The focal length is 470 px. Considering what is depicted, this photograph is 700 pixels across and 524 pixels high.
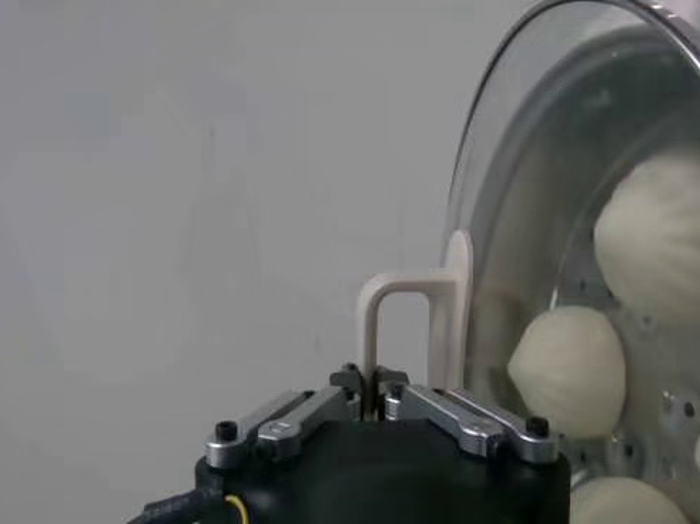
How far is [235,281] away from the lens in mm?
534

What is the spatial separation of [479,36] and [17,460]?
2.395ft

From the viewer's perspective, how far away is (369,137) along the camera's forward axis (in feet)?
1.73

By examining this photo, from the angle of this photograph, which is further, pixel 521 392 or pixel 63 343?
pixel 63 343

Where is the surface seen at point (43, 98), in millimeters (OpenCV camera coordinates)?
(-342, -182, 514)

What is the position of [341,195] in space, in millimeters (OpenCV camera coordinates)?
(-10, -75, 531)

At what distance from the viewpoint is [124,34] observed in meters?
0.51

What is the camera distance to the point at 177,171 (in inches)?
20.56

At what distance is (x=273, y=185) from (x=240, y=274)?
0.11 m

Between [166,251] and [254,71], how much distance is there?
22.4cm

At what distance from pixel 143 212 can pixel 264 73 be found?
20.7 centimetres

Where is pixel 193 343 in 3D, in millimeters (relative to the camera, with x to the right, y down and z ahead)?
(-182, 95, 538)

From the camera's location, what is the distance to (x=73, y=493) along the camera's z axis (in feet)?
1.81

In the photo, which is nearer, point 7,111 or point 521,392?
point 521,392

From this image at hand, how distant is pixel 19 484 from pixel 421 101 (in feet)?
2.15

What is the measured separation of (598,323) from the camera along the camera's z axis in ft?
0.89

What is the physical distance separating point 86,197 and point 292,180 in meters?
0.23

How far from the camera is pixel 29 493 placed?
1.801ft

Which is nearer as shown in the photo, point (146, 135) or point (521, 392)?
point (521, 392)

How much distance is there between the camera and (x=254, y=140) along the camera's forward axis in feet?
1.71

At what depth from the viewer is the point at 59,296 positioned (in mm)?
531
